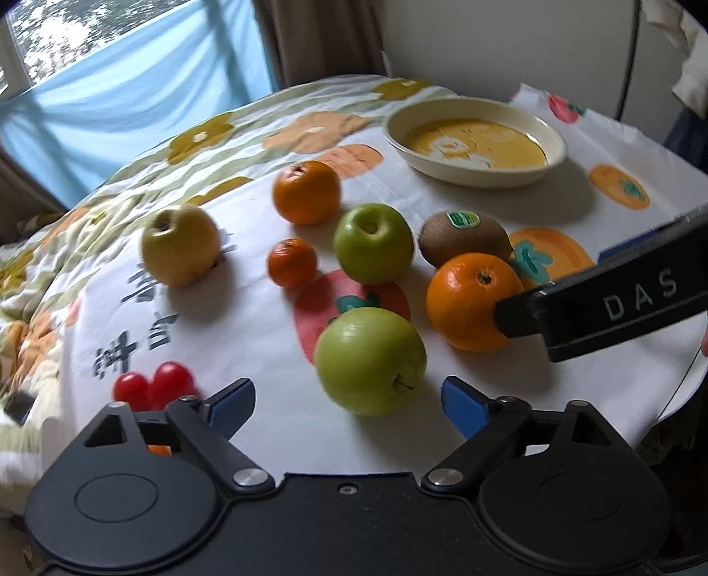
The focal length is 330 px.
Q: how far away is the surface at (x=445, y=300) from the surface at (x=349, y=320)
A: 5 centimeters
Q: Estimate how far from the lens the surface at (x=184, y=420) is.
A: 8 centimeters
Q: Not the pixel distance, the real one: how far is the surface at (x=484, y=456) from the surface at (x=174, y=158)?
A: 119 centimeters
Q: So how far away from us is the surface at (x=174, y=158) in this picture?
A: 92 centimeters
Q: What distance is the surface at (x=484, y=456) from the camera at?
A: 7 centimeters
